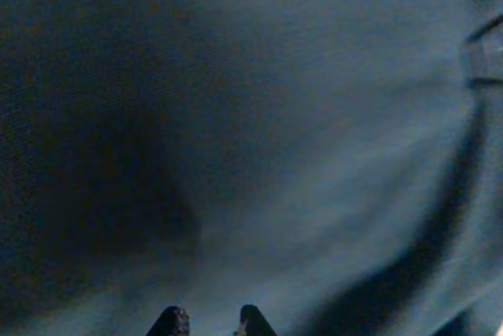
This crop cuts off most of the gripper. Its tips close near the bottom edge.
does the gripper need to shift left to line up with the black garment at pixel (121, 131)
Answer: Yes.
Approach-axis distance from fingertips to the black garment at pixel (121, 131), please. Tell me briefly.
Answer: 0.073 meters along the approach axis.
